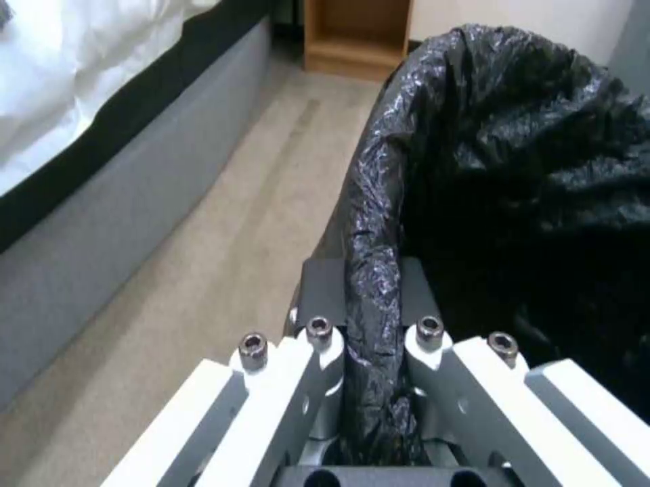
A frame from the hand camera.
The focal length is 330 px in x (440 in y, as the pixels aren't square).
[request] Compute the depth of pixel (547, 121) in camera coordinates.
1: 0.263 meters 2: 0.156 meters 3: 0.742 meters 4: 0.442 meters
[reply] 2
[request] What's the difference between how far pixel (234, 285) is and how far pixel (602, 106) is from the camera?
1: 0.503 meters 2: 0.337 meters
[reply] 1
[request] Say the depth of pixel (315, 275).
1: 0.059 meters 2: 0.121 meters
[reply] 2
[request] What's the distance from my viewpoint to pixel (412, 215)?
1: 0.169 meters 2: 0.031 meters 3: 0.096 meters 4: 0.054 meters
[reply] 1
[request] Pixel (554, 214) vs pixel (468, 74): is the first one farther from the camera?
1: Yes 2: No
[reply] 1
